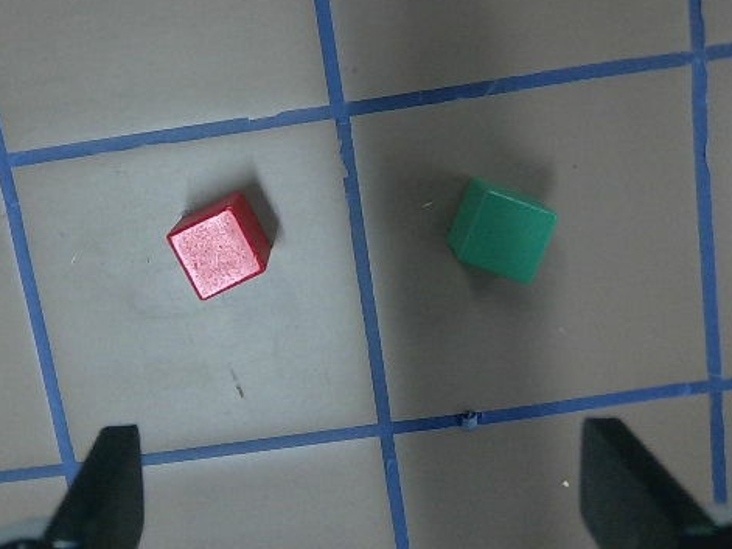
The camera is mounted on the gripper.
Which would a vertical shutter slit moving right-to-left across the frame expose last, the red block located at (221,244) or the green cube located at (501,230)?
the red block
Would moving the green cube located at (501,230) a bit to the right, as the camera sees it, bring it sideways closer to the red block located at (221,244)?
no
